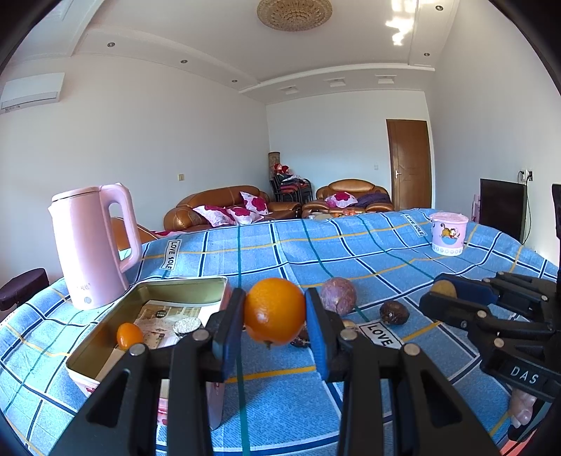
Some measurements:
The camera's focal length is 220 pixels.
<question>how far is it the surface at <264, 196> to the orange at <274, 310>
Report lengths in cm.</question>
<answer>377 cm</answer>
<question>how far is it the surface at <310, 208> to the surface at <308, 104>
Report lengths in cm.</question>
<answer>245 cm</answer>
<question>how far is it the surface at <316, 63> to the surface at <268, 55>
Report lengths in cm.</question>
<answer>84 cm</answer>
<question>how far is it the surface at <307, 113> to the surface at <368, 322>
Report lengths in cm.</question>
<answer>478 cm</answer>
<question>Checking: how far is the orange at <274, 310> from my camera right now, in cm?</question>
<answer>10 cm</answer>
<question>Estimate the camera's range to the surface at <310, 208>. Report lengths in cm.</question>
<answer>354 cm</answer>
